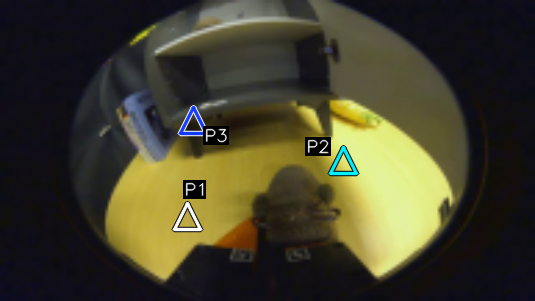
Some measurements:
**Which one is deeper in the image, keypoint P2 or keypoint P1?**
keypoint P2

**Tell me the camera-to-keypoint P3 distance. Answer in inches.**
11.7 inches

